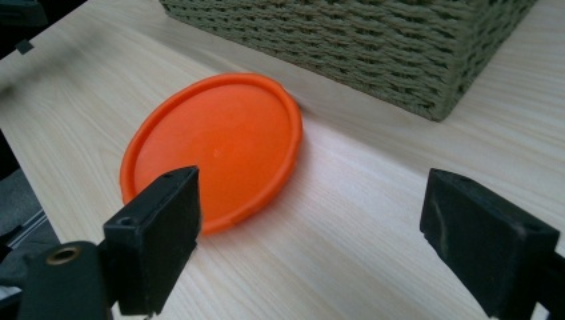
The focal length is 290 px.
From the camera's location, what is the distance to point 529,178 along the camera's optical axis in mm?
169

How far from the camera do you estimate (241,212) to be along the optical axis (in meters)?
0.18

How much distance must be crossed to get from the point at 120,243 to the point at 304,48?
0.725ft

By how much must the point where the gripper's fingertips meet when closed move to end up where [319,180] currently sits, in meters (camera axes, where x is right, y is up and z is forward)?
(0.017, -0.008, 0.092)

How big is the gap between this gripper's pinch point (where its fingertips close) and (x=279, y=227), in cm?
9.1

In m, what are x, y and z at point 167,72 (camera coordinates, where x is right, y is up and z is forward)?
(-0.130, 0.099, 0.327)

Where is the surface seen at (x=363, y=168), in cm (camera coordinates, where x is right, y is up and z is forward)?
(5.6, -0.6, 20.1)

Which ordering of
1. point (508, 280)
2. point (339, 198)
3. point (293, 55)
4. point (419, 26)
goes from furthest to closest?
1. point (293, 55)
2. point (339, 198)
3. point (419, 26)
4. point (508, 280)

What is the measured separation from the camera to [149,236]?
0.215ft

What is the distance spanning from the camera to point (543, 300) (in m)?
0.06

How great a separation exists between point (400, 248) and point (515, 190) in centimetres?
7.5

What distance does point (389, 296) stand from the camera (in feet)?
0.51

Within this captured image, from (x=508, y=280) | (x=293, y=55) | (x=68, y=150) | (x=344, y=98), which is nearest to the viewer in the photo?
(x=508, y=280)

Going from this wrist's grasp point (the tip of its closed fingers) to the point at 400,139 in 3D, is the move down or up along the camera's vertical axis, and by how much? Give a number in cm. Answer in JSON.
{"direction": "up", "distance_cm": 2.1}

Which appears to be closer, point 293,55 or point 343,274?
point 343,274

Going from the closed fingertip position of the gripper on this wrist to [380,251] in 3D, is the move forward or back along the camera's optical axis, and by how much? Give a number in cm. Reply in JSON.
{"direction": "forward", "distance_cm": 5.7}

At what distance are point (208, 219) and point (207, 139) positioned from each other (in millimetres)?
76

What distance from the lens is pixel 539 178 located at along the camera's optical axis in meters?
0.17

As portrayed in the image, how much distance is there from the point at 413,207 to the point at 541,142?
0.293 feet

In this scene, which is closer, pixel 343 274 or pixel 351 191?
pixel 343 274

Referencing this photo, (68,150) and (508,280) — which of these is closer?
(508,280)

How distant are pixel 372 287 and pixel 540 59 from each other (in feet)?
0.67

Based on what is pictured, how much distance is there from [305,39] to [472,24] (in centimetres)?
12.1

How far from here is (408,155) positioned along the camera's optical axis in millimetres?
197

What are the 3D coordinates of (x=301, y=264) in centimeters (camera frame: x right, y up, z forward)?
(1.2, -6.4, 17.8)

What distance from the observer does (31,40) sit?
0.49 meters

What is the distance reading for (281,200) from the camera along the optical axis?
20.4cm
